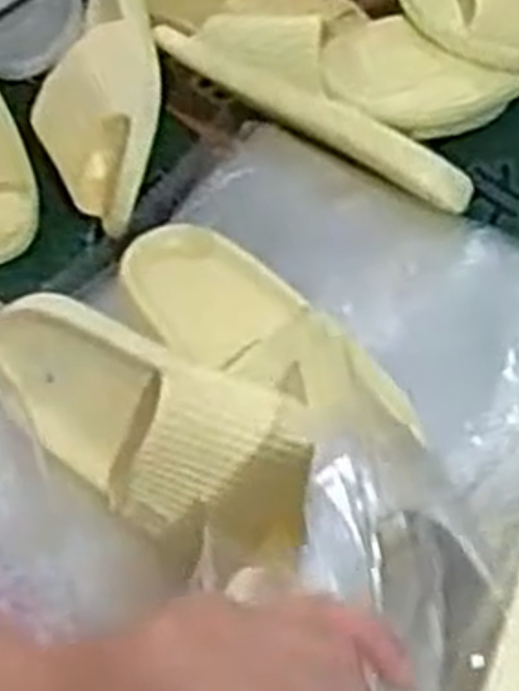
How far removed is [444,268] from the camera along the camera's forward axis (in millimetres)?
828

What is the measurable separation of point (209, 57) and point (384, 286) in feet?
0.628

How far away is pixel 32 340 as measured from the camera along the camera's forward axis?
75.6cm

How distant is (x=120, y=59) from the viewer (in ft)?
2.803

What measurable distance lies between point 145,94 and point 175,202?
3.01 inches

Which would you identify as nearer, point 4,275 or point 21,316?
point 21,316

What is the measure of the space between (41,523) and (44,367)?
0.091 metres

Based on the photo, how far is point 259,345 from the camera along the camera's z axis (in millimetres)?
756

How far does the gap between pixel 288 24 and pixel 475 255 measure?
0.646 ft

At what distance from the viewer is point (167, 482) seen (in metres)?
0.682

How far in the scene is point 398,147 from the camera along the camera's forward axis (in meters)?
0.848

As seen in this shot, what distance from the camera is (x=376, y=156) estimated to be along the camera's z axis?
85.3 cm

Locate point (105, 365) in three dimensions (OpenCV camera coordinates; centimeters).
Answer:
(-8.8, 1.2, 73.8)

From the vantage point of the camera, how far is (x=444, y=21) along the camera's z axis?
0.909 m

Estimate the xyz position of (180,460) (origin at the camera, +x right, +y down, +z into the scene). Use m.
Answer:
(-0.042, 0.061, 0.678)

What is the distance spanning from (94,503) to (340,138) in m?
0.295

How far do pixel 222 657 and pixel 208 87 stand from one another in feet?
2.123

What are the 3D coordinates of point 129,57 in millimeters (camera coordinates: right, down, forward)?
(-87, -191, 856)

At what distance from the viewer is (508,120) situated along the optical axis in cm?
91.5

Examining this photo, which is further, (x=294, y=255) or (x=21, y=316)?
(x=294, y=255)

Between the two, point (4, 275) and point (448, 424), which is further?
point (4, 275)
